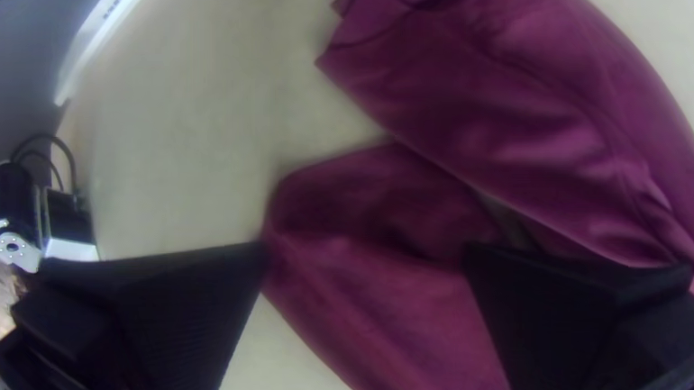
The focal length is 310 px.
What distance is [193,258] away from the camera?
0.234 feet

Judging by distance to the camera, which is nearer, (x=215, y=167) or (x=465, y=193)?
(x=465, y=193)

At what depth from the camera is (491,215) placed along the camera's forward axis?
0.425 ft

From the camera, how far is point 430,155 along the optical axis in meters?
0.136

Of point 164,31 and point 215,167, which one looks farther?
point 164,31

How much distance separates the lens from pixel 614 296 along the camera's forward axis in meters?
0.038

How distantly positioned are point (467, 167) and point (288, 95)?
113 mm

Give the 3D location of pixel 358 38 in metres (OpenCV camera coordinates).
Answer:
(0.005, -0.089, 0.160)

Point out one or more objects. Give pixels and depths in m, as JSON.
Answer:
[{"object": "maroon shirt", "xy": [427, 351], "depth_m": 0.123}]

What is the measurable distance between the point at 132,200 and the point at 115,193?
36 millimetres

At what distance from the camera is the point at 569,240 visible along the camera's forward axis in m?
0.101

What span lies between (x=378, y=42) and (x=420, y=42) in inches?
0.95

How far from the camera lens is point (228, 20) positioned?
0.710 ft

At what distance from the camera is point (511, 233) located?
0.127 metres

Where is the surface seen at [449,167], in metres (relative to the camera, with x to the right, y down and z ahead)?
(0.045, -0.012, 0.131)

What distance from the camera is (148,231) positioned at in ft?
0.663

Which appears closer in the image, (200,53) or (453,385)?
(453,385)

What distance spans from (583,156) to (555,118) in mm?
20
